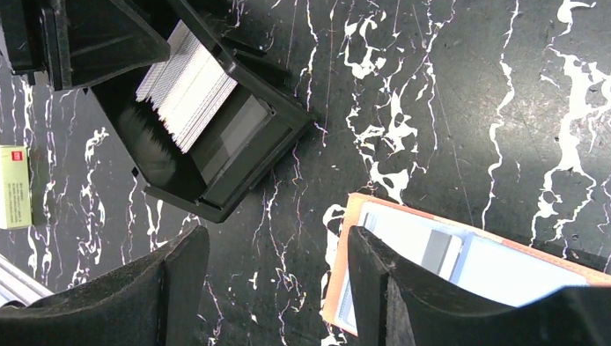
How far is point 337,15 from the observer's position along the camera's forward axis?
0.279 meters

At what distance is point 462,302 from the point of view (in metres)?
0.071

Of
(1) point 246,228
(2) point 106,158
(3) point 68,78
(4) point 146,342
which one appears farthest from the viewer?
(2) point 106,158

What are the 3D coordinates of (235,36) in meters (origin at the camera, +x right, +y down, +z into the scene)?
(-0.059, -0.115, 0.325)

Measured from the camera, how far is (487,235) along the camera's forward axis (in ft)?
0.759

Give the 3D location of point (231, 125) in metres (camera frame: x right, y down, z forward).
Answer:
(-0.060, -0.038, 0.305)

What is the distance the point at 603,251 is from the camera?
0.683ft

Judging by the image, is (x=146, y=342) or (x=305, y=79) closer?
(x=146, y=342)

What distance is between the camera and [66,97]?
45.9 cm

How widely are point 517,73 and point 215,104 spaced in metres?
0.204

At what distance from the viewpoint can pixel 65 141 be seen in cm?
46.6

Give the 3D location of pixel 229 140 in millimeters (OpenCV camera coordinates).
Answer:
(-61, -26, 305)

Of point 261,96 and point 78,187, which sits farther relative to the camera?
point 78,187

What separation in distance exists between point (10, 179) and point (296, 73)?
449mm

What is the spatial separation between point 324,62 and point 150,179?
155 mm

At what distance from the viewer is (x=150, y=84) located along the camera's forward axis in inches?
12.61

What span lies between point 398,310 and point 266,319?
270 millimetres

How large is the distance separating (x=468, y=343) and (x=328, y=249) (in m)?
0.245

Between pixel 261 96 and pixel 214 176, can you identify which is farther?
pixel 214 176

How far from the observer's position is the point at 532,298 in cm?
21.0

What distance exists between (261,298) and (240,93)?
0.565ft

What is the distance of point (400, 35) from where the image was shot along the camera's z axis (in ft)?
0.847

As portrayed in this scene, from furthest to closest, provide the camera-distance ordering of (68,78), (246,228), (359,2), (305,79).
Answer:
1. (246,228)
2. (305,79)
3. (359,2)
4. (68,78)
